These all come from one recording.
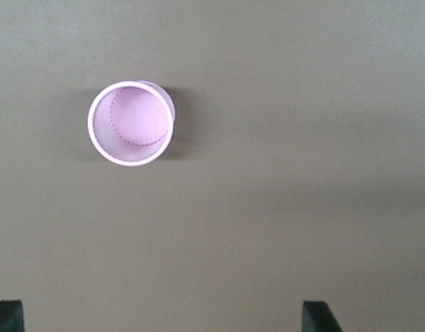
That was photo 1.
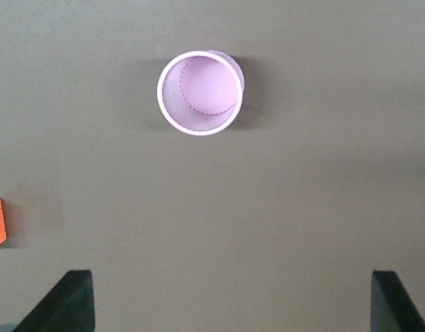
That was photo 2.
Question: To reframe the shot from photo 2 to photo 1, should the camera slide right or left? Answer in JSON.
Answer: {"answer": "right"}

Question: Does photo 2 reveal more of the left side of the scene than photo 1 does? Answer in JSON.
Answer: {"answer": "yes"}

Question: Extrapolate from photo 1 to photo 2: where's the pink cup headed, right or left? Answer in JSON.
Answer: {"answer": "right"}

